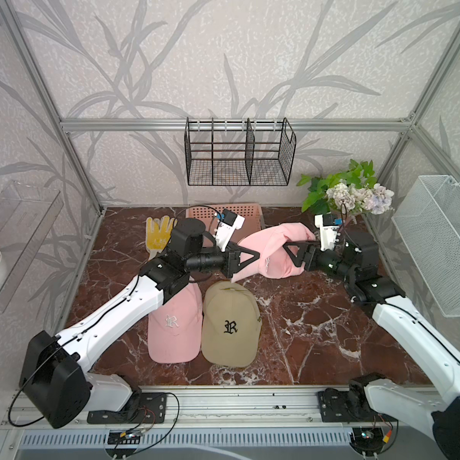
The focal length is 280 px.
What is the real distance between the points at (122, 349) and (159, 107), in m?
0.776
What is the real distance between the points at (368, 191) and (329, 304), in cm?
38.7
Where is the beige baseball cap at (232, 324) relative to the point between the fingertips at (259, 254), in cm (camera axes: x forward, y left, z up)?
14.2, 6.1, -21.9
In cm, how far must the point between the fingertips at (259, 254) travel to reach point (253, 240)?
3.8
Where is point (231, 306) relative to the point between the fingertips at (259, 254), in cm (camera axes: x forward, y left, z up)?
14.7, 6.3, -16.7
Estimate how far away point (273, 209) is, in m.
1.225
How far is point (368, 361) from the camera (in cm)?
83.6
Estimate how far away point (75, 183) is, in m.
1.100
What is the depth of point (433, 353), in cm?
45.2
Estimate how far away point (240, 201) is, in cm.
125.4
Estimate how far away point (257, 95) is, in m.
0.910
